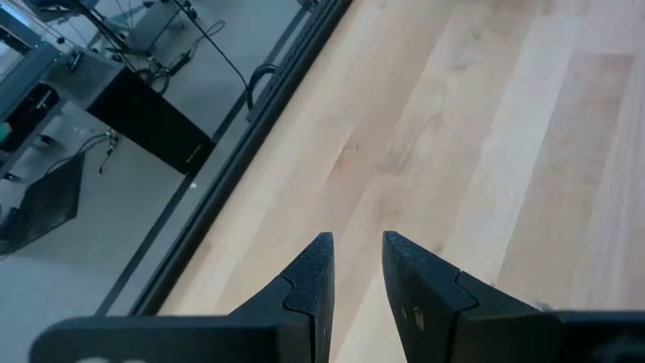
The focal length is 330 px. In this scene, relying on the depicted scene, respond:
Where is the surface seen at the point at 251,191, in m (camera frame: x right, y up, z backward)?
(-0.091, -0.007, -0.402)

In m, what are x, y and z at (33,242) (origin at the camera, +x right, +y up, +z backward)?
(-1.918, -0.377, -2.123)

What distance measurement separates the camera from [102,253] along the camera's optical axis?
183.9 centimetres

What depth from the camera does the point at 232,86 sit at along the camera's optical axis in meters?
2.147

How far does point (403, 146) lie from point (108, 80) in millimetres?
1559

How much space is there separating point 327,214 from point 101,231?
208.8 centimetres

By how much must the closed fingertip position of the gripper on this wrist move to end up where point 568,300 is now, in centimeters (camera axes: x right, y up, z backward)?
(17.1, -6.7, -13.0)

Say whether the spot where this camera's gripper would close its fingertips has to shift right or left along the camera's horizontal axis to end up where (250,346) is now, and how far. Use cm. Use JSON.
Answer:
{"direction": "left", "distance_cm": 1.8}

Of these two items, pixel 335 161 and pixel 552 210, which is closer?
pixel 552 210

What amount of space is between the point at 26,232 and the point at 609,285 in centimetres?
298.8

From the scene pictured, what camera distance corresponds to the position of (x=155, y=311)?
37.0 centimetres

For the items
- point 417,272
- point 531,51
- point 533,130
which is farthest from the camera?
point 531,51

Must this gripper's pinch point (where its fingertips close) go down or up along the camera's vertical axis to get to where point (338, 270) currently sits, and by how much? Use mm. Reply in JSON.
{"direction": "down", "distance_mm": 64}

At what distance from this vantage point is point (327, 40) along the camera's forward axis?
48.3 centimetres

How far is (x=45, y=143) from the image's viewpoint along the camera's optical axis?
2.724 meters

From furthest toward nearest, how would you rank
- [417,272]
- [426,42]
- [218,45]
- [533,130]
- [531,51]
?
[218,45] > [426,42] > [531,51] > [533,130] > [417,272]

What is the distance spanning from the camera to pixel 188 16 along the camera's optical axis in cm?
269.2

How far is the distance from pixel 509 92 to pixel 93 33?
3.744 meters

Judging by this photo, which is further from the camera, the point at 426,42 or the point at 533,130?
the point at 426,42

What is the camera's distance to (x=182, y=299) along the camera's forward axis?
0.365 metres

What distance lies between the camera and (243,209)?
393mm

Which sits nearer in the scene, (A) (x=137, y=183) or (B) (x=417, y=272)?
(B) (x=417, y=272)

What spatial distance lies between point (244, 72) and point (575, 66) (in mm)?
2108

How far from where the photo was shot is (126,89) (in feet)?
4.822

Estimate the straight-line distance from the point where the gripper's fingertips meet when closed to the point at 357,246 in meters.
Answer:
0.215

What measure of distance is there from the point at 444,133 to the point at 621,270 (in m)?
0.182

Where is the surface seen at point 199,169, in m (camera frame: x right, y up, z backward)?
(-0.724, 0.088, -1.867)
